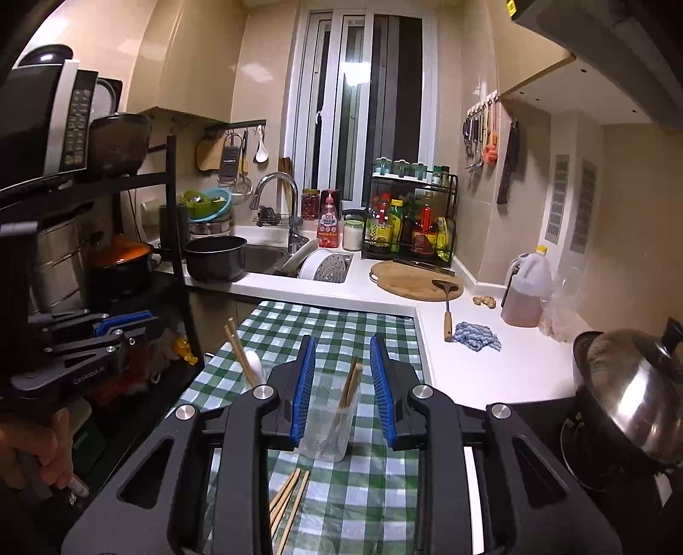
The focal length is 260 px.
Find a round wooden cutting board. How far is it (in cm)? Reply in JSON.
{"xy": [409, 282], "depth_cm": 89.1}
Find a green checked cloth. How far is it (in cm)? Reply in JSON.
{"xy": [359, 501], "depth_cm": 27.8}
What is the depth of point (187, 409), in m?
0.07
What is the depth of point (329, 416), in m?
0.30
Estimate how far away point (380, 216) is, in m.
1.10
